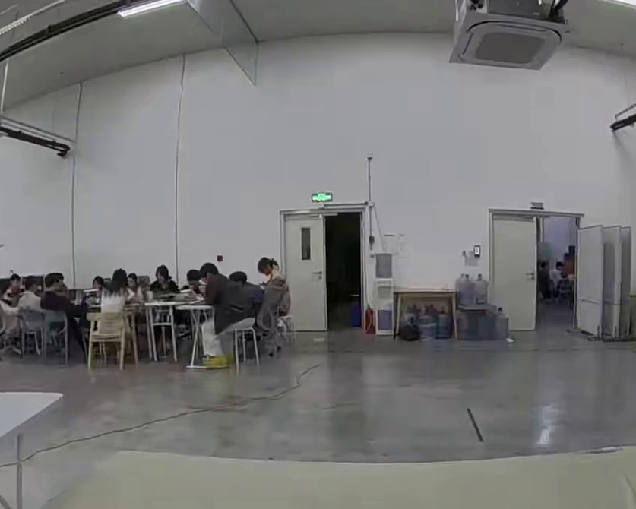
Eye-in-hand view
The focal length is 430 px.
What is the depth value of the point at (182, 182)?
Approximately 768 cm
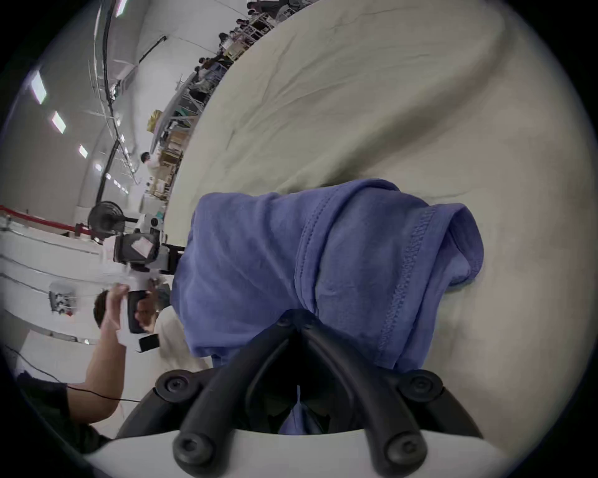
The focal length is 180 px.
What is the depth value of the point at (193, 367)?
Approximately 26 cm
